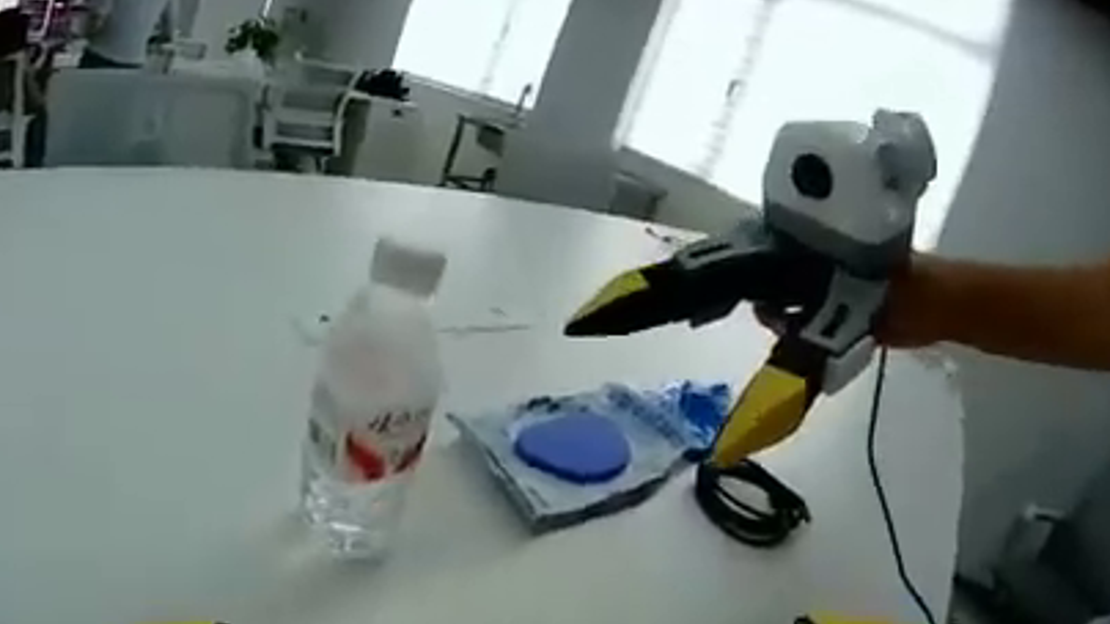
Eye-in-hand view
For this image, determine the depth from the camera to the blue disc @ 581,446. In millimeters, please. Approximately 458 mm.
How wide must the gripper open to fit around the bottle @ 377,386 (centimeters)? I'd put it at 5.7 cm.
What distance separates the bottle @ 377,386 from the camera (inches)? Its depth is about 9.9 in.
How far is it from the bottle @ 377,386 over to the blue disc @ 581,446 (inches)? It comes to 9.6 in.
